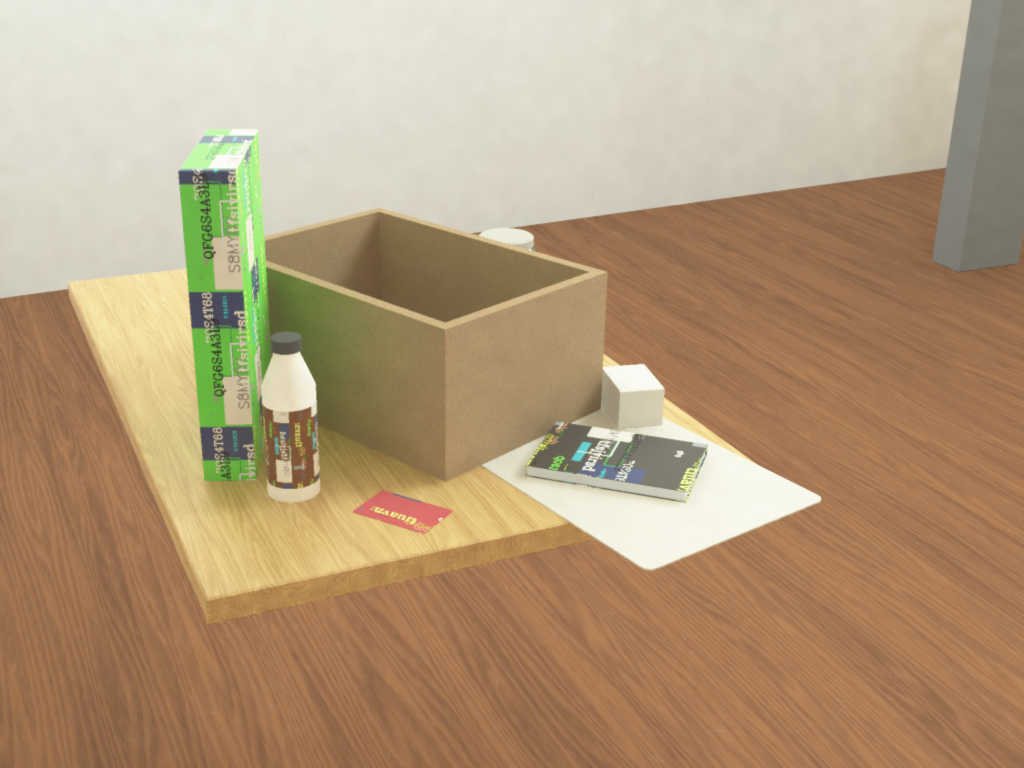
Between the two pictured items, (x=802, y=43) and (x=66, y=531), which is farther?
(x=802, y=43)

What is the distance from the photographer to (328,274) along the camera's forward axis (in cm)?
163.9

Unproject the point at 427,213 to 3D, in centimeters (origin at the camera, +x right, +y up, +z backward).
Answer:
(-30.4, 61.4, -464.7)

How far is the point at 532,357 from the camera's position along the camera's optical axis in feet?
4.593

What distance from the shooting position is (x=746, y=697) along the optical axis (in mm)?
2219

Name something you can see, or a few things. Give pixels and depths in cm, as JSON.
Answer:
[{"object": "bottle", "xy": [290, 422], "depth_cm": 127.1}, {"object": "card", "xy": [403, 511], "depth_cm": 129.0}]

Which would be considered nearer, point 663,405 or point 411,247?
point 663,405

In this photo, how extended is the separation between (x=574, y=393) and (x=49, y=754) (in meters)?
1.145

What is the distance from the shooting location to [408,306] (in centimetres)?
168.7

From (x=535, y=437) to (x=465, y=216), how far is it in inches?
132.19

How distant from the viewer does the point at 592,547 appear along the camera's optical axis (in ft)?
8.783

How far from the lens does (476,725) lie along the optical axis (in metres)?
2.136

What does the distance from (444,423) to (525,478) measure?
108 mm

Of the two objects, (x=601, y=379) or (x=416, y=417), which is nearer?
(x=416, y=417)

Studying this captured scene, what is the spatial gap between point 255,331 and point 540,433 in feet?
1.098

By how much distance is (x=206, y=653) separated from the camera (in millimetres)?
2309

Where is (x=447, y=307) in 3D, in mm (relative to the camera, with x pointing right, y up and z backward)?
(-82, 97, -1637)

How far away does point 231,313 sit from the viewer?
127.3 centimetres
